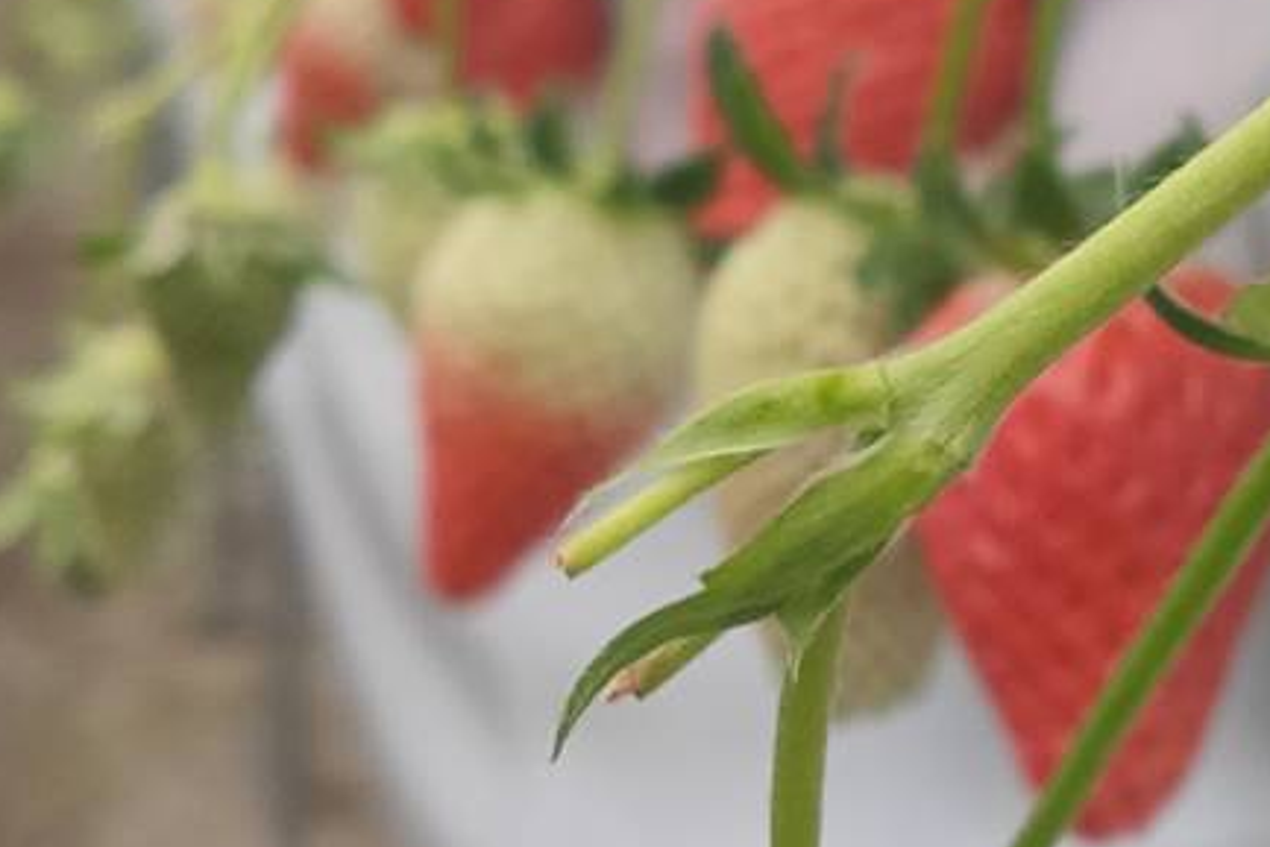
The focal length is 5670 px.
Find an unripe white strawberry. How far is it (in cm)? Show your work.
Position in the image: (775, 344)
Endpoints: (766, 209), (887, 707)
Apparent span = √((887 − 766)² + (707 − 209)²) = 512 px
True span ≈ 3.6 cm
Distance = focal length × true span / apparent span = 5670 × 3.6 / 512 = 39.9 cm
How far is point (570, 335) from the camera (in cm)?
47.8
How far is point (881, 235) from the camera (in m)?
0.382
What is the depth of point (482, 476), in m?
0.487
